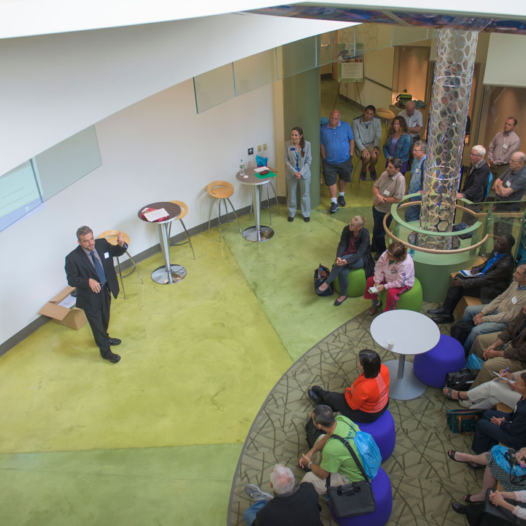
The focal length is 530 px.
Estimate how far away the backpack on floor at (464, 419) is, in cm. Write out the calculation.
Edge pixels: (445, 412), (482, 412)
Actual size ≈ 37.5 cm
Size in pixels = 482 − 445 = 37 px
Depth = focal length × actual size / size in pixels = 530 × 37.5 / 37 = 537.2 cm
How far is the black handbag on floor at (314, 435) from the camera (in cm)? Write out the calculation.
Edge pixels: (323, 431), (309, 449)
Actual size ≈ 21.6 cm
Size in pixels = √((323 − 309)² + (449 − 431)²) = 23 px
Depth = focal length × actual size / size in pixels = 530 × 21.6 / 23 = 497.7 cm
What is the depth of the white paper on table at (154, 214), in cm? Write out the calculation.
Edge pixels: (145, 217), (168, 212)
Actual size ≈ 32.7 cm
Size in pixels = √((168 − 145)² + (217 − 212)²) = 24 px
Depth = focal length × actual size / size in pixels = 530 × 32.7 / 24 = 722.1 cm
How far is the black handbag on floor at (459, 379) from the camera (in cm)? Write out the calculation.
Edge pixels: (445, 376), (476, 376)
Actual size ≈ 33.0 cm
Size in pixels = 476 − 445 = 31 px
Depth = focal length × actual size / size in pixels = 530 × 33.0 / 31 = 564.2 cm
